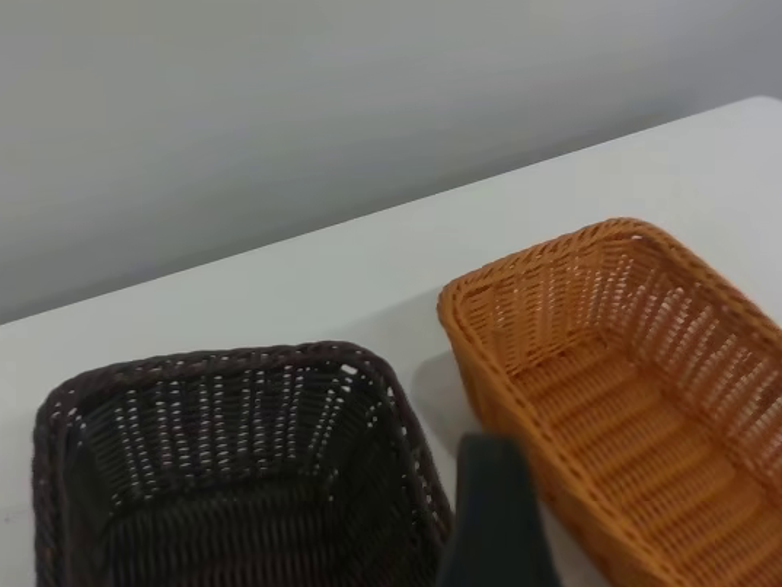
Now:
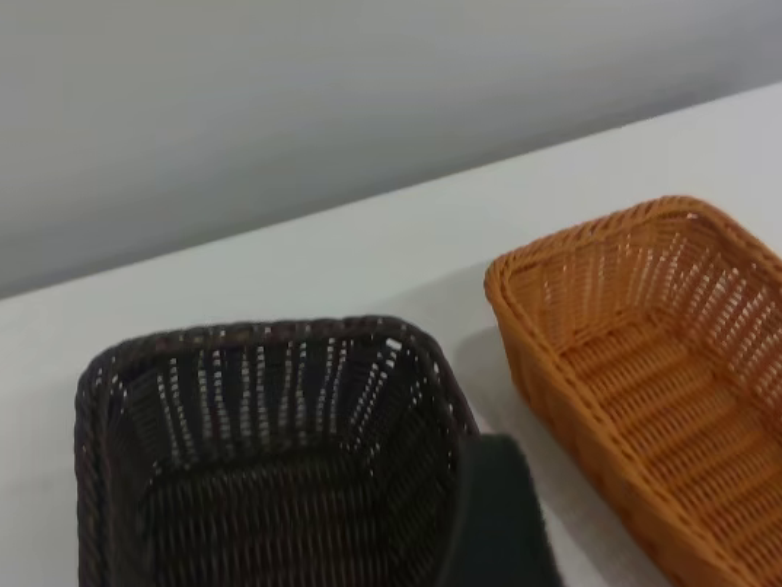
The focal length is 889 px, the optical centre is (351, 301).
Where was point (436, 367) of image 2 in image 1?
[390, 391]
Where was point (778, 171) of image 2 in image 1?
[722, 192]
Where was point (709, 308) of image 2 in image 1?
[657, 326]
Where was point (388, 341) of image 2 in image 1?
[343, 366]
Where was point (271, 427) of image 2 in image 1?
[230, 455]
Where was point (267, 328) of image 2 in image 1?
[224, 357]
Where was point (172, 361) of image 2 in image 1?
[130, 393]
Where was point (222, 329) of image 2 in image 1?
[179, 359]
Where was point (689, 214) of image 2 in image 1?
[634, 236]
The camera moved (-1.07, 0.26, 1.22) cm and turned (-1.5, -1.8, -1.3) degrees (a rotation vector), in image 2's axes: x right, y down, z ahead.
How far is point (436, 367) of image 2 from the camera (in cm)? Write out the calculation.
Match in image 1: (390, 391)
Lens distortion: small
With the camera's turn undone = (390, 391) rotated by (1.5, 1.8, 1.3) degrees = (416, 369)
Shift in x = 416 - 436 = -20 px
Pixels from centre = 416 - 351 = 65 px
Depth = (focal length · move right - pixels from centre · move ahead) / shift = (889 · (-1.07) - 65 · 1.22) / (-20) = (-951.23 - 79.3) / (-20) = -1030.53 / (-20) = 51.5 cm
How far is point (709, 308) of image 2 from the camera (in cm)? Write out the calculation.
Match in image 1: (657, 326)
Lens distortion: small
With the camera's turn undone = (657, 326) rotated by (1.5, 1.8, 1.3) degrees = (688, 310)
Shift in x = 688 - 709 = -21 px
Pixels from centre = 688 - 351 = 337 px
Depth = (focal length · move right - pixels from centre · move ahead) / shift = (889 · (-1.07) - 337 · 1.22) / (-21) = (-951.23 - 411.14) / (-21) = -1362.37 / (-21) = 64.9 cm
